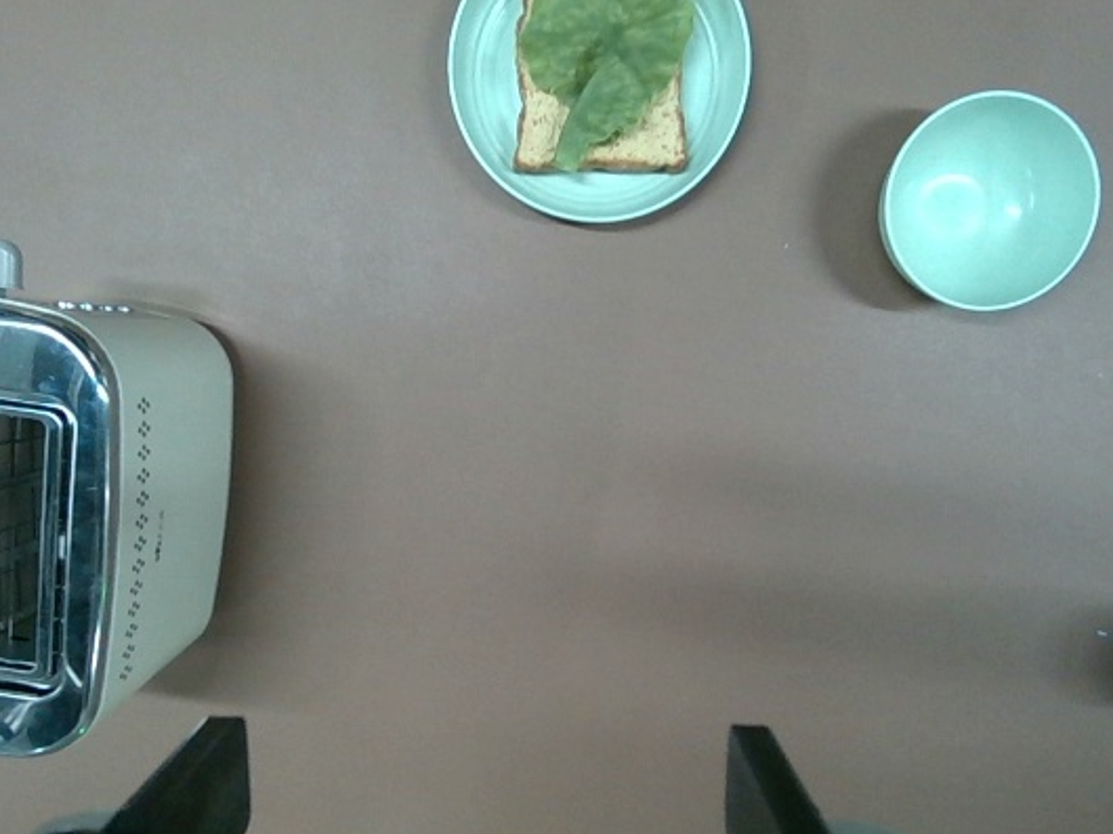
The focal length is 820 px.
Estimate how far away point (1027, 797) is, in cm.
62.8
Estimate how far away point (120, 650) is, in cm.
46.2
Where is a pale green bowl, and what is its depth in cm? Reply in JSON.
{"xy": [988, 204], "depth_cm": 55.1}
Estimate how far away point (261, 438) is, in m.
0.598
